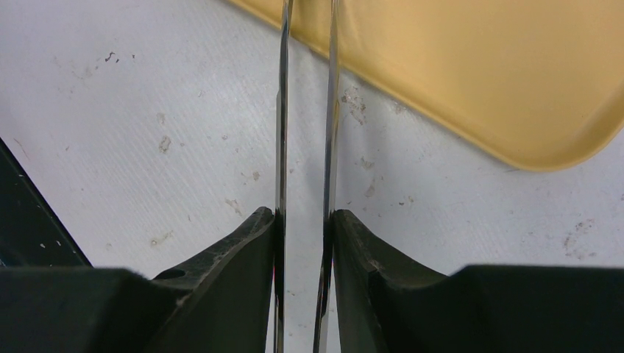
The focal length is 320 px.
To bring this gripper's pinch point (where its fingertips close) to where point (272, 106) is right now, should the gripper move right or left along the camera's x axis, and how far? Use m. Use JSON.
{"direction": "left", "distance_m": 0.019}

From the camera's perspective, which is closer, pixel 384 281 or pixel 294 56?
pixel 384 281

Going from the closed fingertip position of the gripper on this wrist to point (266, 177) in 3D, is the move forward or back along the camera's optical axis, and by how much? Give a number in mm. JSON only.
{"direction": "forward", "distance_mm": 51}

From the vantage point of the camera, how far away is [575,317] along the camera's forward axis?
3.1 centimetres

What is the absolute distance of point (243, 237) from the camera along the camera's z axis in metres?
0.103

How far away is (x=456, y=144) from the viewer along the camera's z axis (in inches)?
7.06

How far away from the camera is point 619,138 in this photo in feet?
0.546

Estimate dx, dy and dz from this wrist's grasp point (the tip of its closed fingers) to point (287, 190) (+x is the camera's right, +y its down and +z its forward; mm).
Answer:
(-11, -9, 51)

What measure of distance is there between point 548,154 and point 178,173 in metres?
0.218

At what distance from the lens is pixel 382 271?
7.5 cm

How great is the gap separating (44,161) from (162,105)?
102mm

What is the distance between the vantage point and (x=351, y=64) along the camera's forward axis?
6.89 inches

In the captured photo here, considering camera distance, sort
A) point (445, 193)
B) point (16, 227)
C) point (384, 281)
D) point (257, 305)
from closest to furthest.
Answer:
point (384, 281) → point (257, 305) → point (445, 193) → point (16, 227)

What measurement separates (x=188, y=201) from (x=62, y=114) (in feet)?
0.338

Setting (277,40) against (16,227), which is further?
(16,227)

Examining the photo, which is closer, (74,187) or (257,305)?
(257,305)

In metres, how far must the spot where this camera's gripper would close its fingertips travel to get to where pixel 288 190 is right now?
0.053

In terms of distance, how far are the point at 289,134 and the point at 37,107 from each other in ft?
0.571

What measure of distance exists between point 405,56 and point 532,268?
157 millimetres

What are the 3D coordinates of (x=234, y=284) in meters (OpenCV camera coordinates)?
(-0.018, 0.026, 0.075)

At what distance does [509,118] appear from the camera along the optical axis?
0.557ft

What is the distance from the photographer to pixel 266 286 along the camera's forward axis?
0.429 ft

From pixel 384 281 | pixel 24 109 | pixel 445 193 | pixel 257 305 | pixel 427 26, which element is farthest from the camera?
pixel 24 109

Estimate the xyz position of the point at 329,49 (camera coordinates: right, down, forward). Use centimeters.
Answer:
(1.1, -6.9, 17.5)

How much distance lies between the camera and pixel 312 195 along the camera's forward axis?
0.651 ft

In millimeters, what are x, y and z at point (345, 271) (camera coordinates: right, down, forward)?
(12, 33, 110)

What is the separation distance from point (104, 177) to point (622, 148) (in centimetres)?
31.1
